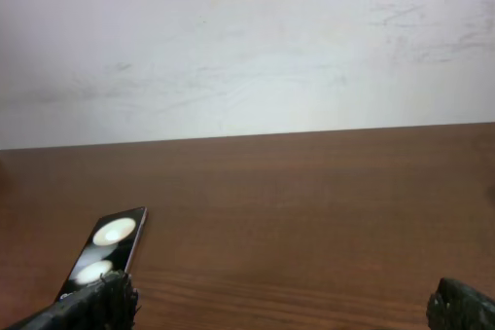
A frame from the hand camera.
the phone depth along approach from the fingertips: 23.9 centimeters
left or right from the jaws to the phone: Left
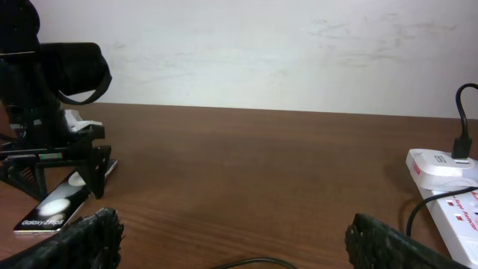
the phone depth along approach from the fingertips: 17.7 centimeters
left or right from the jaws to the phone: Left
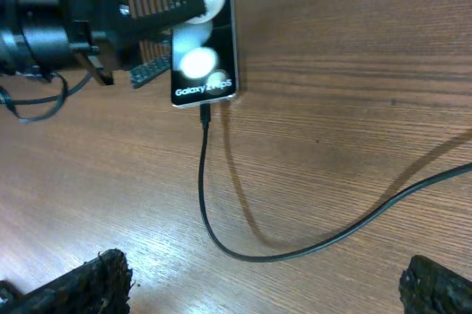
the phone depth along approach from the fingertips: 24.1 centimeters
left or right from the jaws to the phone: Left
